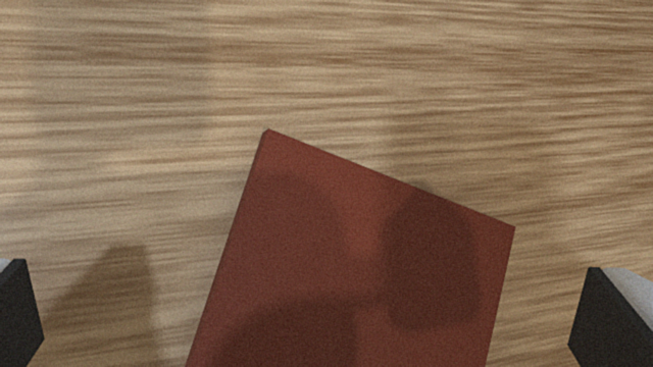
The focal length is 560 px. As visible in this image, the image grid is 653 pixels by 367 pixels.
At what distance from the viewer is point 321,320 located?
0.14 m

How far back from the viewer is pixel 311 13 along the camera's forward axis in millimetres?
153

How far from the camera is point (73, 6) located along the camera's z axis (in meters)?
0.13

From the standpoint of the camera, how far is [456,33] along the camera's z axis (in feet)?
0.56

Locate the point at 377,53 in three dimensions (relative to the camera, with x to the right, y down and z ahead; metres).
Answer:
(0.014, -0.037, 0.159)

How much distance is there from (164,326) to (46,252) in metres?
0.03

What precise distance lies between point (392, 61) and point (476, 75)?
2.9 centimetres

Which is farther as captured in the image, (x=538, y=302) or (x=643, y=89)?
(x=643, y=89)

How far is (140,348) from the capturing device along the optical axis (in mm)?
129

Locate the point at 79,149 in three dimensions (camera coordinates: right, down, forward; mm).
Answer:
(-57, -8, 128)

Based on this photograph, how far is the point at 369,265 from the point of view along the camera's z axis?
0.14 metres

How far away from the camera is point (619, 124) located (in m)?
0.19

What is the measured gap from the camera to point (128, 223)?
0.428 ft

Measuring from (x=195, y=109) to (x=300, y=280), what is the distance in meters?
0.05

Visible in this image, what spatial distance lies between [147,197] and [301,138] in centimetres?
4.2

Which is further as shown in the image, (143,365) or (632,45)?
(632,45)

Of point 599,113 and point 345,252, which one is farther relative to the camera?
point 599,113
